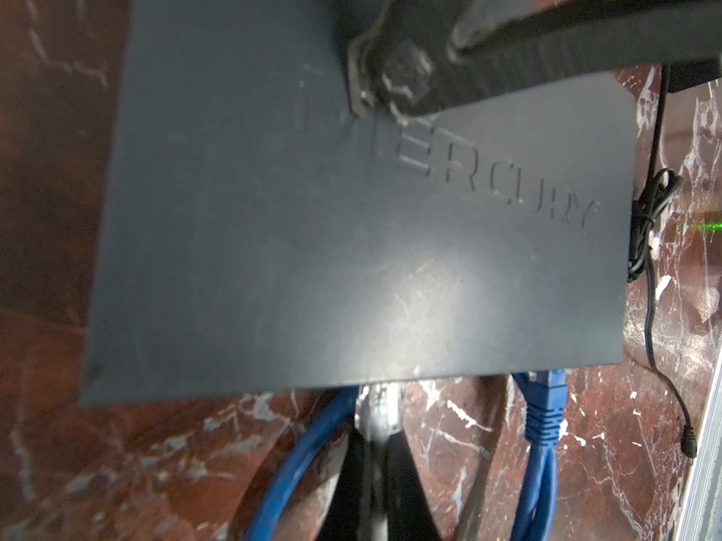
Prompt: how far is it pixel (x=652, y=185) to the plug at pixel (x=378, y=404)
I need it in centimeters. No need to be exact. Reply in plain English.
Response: My estimate is 19 cm.

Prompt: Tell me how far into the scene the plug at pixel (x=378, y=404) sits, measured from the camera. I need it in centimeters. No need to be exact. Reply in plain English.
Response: About 8 cm.

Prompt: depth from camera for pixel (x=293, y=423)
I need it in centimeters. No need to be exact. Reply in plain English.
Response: Close to 9 cm.

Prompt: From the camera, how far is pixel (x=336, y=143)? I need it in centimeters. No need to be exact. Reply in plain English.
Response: I'd estimate 6 cm.

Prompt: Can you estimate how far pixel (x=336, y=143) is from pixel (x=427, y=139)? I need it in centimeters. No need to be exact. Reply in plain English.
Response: 2 cm

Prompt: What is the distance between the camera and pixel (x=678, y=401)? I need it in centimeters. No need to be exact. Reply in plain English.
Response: 22 cm from the camera.

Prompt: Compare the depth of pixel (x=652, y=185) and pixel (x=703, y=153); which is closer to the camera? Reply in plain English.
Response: It looks like pixel (x=652, y=185) is nearer.

